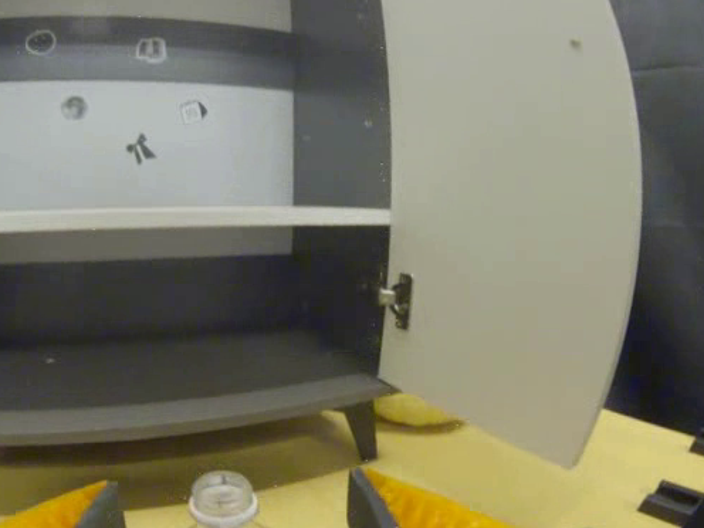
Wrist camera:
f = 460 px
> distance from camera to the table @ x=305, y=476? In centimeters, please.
47.0 cm, roughly.
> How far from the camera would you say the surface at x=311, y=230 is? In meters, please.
About 0.626 m from the camera.
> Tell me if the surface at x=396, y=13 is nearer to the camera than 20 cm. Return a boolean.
False
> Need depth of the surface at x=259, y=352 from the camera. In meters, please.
The surface at x=259, y=352 sits about 0.563 m away.
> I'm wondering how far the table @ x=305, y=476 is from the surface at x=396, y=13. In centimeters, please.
Straight line: 58.5 cm.
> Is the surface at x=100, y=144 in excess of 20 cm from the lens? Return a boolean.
True
